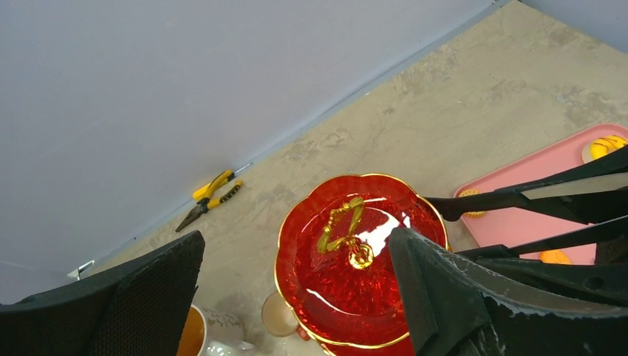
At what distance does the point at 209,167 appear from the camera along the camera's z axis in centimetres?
66.2

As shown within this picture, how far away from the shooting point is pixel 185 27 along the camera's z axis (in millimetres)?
460

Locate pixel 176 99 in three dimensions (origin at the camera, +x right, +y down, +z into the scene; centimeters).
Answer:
(-23.7, -13.6, 52.8)

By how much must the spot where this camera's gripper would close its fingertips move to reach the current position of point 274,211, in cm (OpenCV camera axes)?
(-7.7, 3.4, 46.1)

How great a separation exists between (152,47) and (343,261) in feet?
1.341

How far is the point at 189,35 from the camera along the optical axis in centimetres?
47.0

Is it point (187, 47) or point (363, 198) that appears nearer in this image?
point (363, 198)

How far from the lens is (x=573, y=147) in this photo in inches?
20.67

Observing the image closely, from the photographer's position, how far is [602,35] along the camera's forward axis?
0.629 m

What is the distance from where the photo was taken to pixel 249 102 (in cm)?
60.4

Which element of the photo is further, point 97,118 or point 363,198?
point 97,118

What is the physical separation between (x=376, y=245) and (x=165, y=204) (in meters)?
0.533

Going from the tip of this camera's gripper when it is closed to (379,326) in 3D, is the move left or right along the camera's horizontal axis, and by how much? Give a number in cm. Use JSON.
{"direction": "right", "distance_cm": 5.7}

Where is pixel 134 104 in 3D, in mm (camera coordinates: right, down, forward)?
(-292, -120, 500)

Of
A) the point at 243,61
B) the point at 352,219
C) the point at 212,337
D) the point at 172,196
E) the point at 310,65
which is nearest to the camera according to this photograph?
the point at 352,219

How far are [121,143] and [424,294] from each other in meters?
0.569

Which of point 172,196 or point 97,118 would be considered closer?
point 97,118

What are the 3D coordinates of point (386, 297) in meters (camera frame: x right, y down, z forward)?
(0.059, 0.101, 0.276)

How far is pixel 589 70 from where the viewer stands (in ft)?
1.923

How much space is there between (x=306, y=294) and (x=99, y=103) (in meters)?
0.428

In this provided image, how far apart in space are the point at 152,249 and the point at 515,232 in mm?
659

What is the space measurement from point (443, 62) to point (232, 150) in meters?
0.488

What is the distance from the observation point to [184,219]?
0.641m

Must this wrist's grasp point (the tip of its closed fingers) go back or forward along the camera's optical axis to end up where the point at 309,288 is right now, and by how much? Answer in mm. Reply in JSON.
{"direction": "forward", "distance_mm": 142}

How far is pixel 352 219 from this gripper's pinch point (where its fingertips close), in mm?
164

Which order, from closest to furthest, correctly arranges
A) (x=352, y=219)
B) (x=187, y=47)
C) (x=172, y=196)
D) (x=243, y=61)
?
1. (x=352, y=219)
2. (x=187, y=47)
3. (x=243, y=61)
4. (x=172, y=196)

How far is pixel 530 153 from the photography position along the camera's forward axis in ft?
1.778
